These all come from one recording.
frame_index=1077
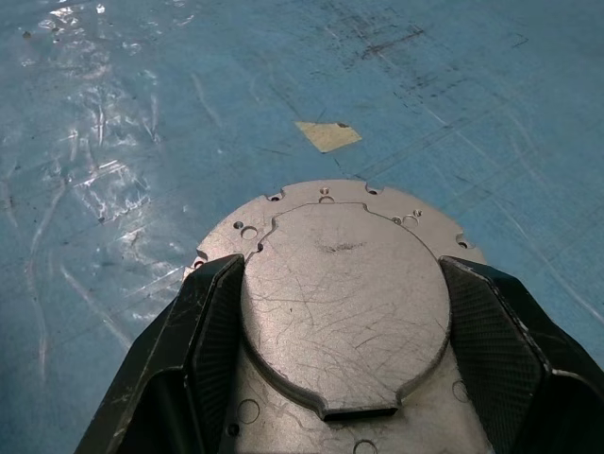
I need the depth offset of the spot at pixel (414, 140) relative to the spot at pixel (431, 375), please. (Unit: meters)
Estimated 0.106 m.
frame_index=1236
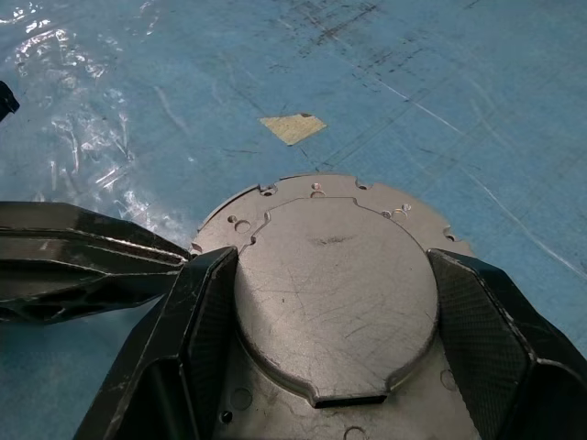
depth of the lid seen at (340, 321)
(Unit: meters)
I'd estimate 0.086 m.
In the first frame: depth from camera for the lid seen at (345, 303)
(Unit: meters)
The depth is 0.090 m.
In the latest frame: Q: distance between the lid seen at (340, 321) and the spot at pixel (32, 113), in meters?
About 0.236 m, straight-line.
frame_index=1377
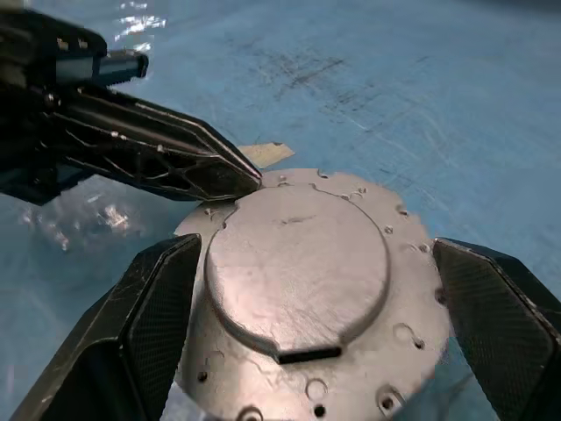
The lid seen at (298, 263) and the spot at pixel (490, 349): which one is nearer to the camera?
The nearer one is the spot at pixel (490, 349).
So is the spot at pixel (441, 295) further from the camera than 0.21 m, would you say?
No.
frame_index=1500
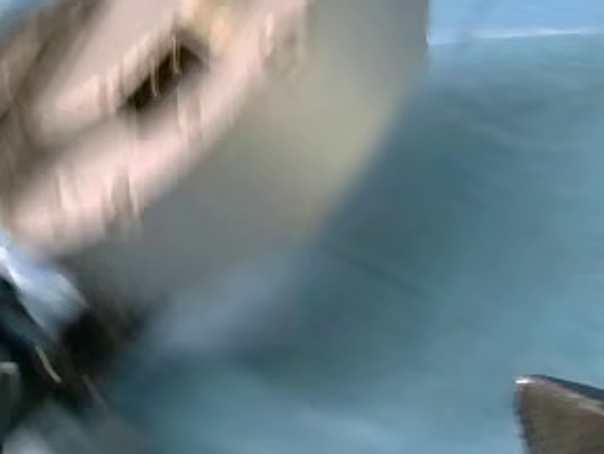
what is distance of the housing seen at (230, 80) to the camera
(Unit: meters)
I'd estimate 0.124 m.
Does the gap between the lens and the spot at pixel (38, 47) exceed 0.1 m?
Yes.
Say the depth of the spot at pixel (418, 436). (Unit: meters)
I'd say 0.164 m.
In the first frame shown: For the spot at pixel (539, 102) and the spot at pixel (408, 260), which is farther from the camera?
That's the spot at pixel (539, 102).
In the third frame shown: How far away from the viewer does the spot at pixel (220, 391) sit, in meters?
Roughly 0.081 m.
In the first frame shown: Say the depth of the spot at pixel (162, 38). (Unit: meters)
Around 0.244 m.
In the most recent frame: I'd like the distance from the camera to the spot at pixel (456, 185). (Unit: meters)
Its depth is about 0.196 m.
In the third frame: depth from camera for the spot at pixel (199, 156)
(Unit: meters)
Somewhere near 0.116 m.
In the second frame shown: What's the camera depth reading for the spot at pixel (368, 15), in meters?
Close to 0.238 m.
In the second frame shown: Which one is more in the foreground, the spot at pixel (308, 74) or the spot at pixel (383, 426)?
The spot at pixel (383, 426) is nearer.
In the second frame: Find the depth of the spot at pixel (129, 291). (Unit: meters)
I'd say 0.093 m.
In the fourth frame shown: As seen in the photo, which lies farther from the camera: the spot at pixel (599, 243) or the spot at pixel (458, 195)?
I think the spot at pixel (458, 195).
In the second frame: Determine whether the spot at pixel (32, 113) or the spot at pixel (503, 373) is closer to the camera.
The spot at pixel (503, 373) is the nearer one.
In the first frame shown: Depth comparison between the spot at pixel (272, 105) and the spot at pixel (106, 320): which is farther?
The spot at pixel (272, 105) is the more distant one.
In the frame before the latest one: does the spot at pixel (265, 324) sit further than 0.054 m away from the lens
Yes.
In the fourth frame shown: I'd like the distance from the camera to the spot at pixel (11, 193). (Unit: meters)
Close to 0.153 m.
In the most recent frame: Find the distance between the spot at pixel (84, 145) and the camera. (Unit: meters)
Somewhere near 0.144 m.
